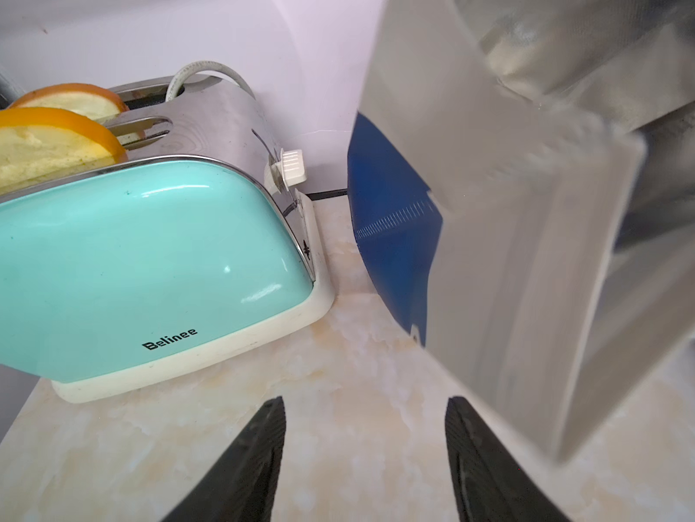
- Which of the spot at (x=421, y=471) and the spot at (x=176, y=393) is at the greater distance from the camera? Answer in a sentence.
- Of the spot at (x=421, y=471) and the spot at (x=176, y=393), the more distant from the viewpoint is the spot at (x=176, y=393).
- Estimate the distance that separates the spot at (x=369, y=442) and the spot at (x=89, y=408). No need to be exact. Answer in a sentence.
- The actual distance between the spot at (x=369, y=442) and the spot at (x=89, y=408) is close to 27 cm.
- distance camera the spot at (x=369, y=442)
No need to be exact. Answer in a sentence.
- In camera coordinates, the spot at (x=369, y=442) has a depth of 24 cm.
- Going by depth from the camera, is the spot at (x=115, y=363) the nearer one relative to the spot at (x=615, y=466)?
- No.
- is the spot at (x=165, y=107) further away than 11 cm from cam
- Yes.
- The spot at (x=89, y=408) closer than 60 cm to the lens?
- Yes.
